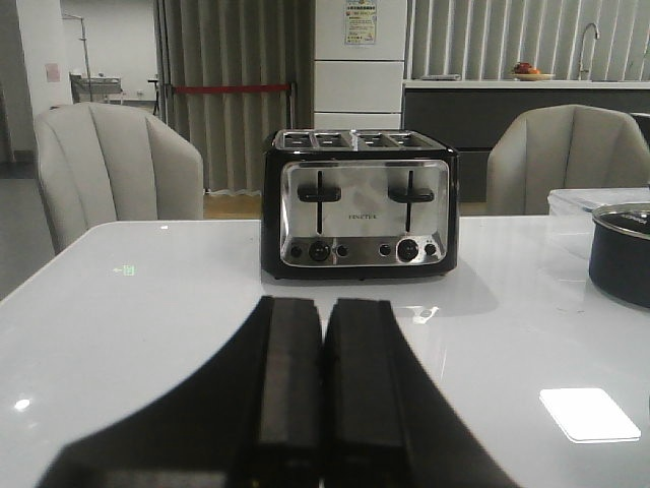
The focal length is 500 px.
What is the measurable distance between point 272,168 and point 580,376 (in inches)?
15.56

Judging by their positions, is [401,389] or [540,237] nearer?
[401,389]

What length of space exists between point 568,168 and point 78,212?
1.547m

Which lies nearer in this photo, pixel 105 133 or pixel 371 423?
pixel 371 423

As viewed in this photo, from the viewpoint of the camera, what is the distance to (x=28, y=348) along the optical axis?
0.503 metres

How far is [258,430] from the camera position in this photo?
72mm

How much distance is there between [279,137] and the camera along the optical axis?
745 millimetres

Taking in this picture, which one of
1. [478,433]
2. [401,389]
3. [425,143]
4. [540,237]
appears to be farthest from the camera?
[540,237]

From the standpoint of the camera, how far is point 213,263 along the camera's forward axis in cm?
72.4

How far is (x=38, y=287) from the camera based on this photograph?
64.3 centimetres

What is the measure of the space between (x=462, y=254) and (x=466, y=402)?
1.201 ft

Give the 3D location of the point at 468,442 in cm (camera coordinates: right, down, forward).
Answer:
(2.1, 3.2, 7.2)

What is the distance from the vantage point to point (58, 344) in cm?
51.1

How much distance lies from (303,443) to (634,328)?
59.2cm

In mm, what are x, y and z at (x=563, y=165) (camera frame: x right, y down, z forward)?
(798, -189, 1687)

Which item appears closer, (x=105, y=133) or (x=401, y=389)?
(x=401, y=389)

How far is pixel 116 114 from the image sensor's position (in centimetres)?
154.6

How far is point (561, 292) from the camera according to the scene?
636 mm

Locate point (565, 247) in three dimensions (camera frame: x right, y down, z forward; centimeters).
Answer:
(38.0, 4.1, 79.6)

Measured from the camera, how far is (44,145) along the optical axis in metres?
1.363

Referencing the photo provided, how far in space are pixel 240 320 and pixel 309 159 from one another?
0.209 meters

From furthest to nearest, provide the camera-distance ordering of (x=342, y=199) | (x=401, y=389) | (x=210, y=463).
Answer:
(x=342, y=199), (x=401, y=389), (x=210, y=463)

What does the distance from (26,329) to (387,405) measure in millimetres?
572
